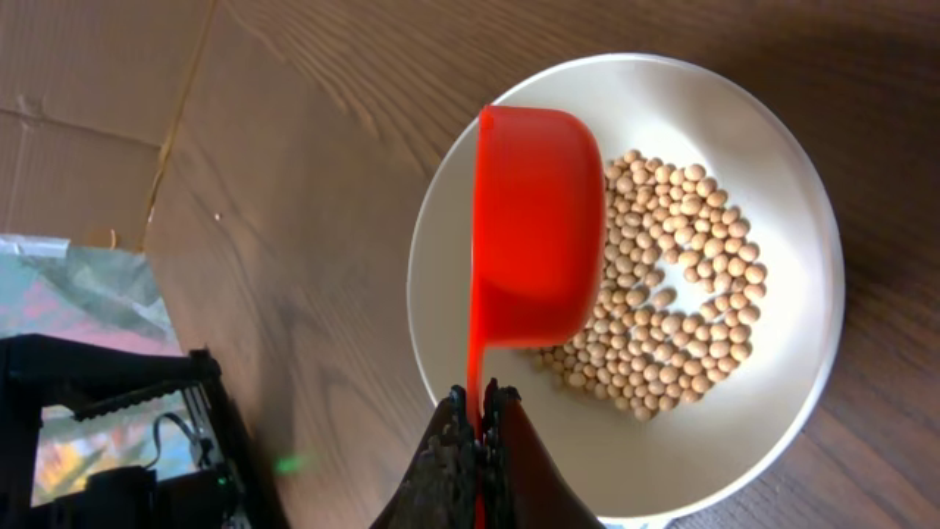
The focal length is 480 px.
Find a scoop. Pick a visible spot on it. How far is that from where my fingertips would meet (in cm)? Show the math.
Where the fingertips would meet: at (464, 437), depth ≈ 9.5 cm
Scoop: at (539, 181), depth ≈ 9.4 cm
Ahead = object depth - fingertip depth = 9.4 - 9.5 = -0.1 cm
Right of the fingertips ≈ 1.5 cm
Down from the fingertips ≈ -5.1 cm
Distance = √(ahead² + right² + down²) = √((-0.1)² + 1.5² + (-5.1)²) = 5.3 cm
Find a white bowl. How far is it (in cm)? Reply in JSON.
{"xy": [654, 469], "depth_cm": 18.0}
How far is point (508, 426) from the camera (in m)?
0.075
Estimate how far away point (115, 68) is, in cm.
70.0
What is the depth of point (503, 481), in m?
0.065
